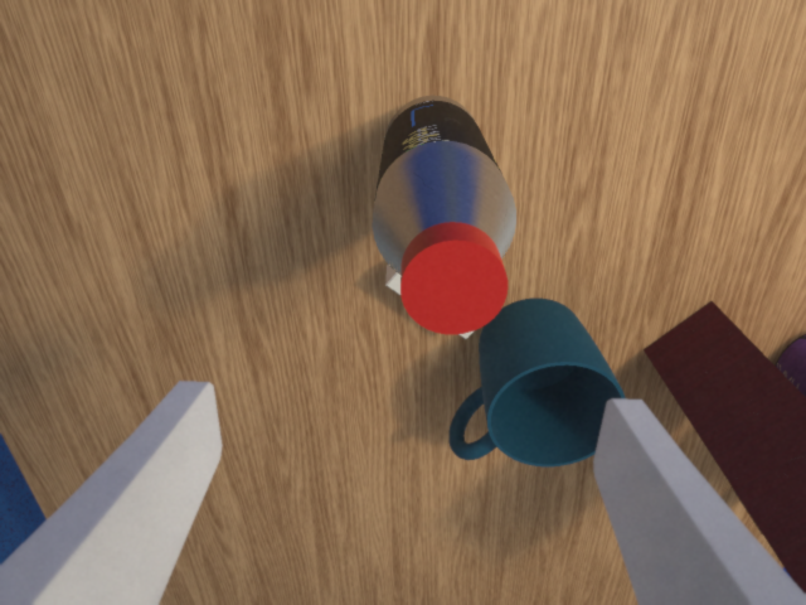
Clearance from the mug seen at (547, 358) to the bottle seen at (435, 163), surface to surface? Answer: 0.080 m
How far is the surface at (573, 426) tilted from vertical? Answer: 2°
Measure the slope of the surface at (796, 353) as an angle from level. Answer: 90°
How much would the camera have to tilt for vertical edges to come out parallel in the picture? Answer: 60°
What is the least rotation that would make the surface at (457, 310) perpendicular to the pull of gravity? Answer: 0°
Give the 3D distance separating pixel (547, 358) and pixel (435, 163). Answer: 0.138 m
